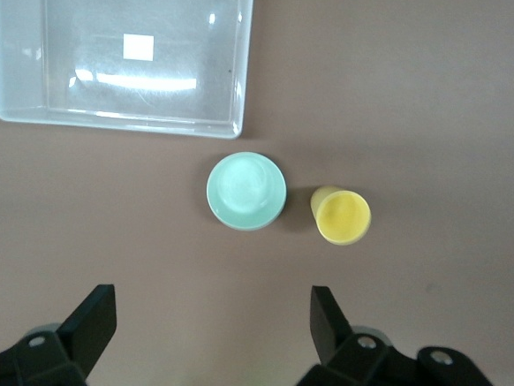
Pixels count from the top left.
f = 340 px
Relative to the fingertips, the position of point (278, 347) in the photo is lower.
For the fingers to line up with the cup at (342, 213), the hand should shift 17.3 centimetres to the right.
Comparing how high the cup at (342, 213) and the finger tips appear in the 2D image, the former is higher.
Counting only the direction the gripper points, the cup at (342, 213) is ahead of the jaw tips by 35.2 centimetres.
